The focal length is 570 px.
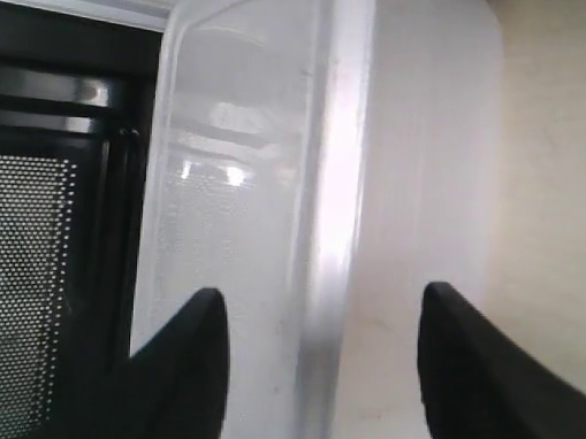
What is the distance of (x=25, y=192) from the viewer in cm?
26.5

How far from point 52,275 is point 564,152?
0.768 feet

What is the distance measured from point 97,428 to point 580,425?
5.8 centimetres

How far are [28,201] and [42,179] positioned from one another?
1.2 cm

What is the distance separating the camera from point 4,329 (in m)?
0.279

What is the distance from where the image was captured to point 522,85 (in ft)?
0.529

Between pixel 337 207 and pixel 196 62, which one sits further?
pixel 196 62

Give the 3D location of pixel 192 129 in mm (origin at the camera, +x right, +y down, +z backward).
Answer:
(-36, -33, -206)

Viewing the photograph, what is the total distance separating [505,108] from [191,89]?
111 millimetres

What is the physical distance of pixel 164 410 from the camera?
0.278 ft

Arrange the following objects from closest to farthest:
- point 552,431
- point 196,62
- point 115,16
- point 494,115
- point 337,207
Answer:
point 552,431 → point 337,207 → point 494,115 → point 196,62 → point 115,16

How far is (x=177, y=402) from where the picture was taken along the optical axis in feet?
0.302

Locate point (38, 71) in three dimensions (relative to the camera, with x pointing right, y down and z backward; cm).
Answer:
(-10.8, -6.3, -24.5)

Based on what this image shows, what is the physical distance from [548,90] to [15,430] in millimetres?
284

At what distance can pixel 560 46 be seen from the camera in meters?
0.151

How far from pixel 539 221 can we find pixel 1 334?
245 millimetres

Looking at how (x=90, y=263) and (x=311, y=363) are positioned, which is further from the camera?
(x=90, y=263)

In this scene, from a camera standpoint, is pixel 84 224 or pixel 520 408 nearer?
pixel 520 408

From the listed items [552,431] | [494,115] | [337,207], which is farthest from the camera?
[494,115]

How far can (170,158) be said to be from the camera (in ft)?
0.737

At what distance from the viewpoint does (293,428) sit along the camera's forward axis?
13.8 centimetres

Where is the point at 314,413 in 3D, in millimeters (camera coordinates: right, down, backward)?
(5, 45, -136)

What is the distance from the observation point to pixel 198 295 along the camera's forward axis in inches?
4.47
